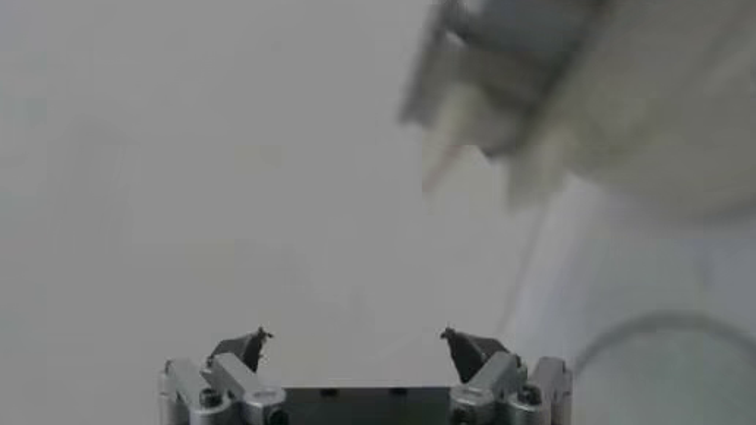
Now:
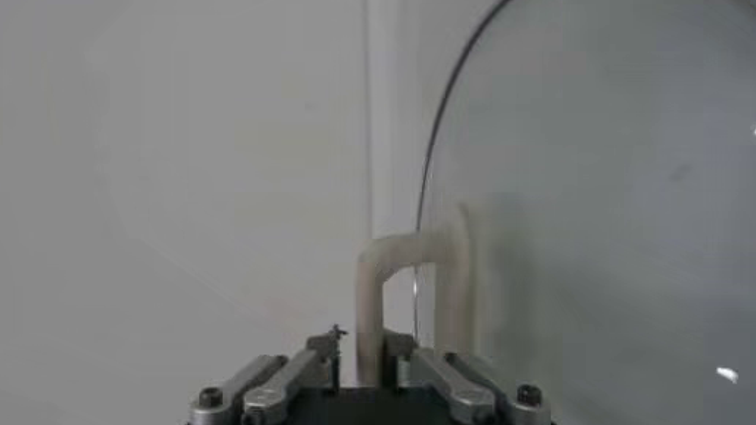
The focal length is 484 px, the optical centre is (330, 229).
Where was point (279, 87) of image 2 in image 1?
[448, 221]
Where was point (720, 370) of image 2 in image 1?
out of view
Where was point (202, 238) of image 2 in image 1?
[347, 313]
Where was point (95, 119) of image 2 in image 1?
[306, 198]
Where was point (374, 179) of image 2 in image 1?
[500, 322]
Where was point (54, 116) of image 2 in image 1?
[278, 186]
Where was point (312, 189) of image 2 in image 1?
[445, 308]
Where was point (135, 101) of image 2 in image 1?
[339, 195]
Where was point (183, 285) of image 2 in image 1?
[318, 343]
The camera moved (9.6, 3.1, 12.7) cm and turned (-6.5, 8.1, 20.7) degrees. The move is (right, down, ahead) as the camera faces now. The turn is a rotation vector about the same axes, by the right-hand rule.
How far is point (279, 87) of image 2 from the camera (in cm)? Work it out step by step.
In image 1: (448, 221)
Lens distortion: small
Without the rotation = (448, 221) rotated by (6.5, -8.1, -20.7) degrees = (360, 139)
Shift in x = 360 − 279 = 81 px
Pixels from centre = 360 − 330 = 30 px
Depth = (focal length × move right − pixels from centre × move ahead) / shift = (484 × 9.6 − 30 × 12.7) / 81 = (4646.4 − 381) / 81 = 4265.4 / 81 = 52.7 cm
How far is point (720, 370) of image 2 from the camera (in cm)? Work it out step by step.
In image 1: out of view, so can't triangulate
Depth by eye ≈ 11.6 cm
